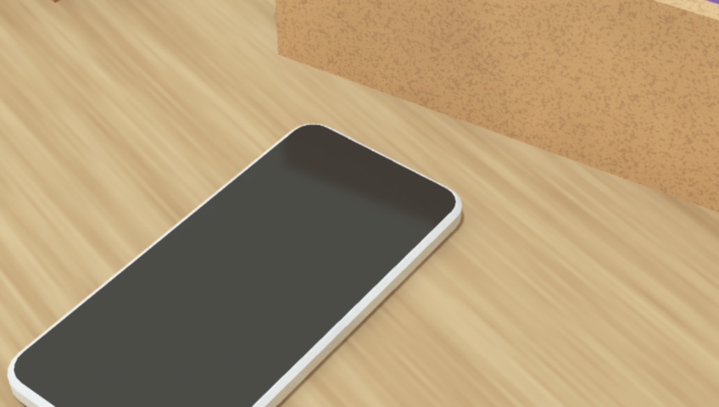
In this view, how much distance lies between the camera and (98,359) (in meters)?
0.391

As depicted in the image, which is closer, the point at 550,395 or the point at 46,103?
the point at 550,395

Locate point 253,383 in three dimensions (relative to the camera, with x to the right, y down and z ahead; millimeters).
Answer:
(-31, 53, 385)

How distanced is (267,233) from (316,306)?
0.036m

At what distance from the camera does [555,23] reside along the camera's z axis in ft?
1.422

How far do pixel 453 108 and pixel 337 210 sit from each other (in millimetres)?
71

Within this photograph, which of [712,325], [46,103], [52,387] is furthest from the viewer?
[46,103]

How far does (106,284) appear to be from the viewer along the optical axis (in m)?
0.413

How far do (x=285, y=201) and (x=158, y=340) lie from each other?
0.230 ft

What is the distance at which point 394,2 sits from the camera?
0.463m

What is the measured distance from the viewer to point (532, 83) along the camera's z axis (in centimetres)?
45.4

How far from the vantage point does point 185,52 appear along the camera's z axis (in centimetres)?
51.1

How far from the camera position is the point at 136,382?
0.385 m

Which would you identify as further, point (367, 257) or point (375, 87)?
point (375, 87)

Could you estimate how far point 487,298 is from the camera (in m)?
0.420

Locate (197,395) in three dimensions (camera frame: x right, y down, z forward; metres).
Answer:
(-0.047, 0.056, 0.382)

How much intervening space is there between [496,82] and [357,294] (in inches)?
3.97
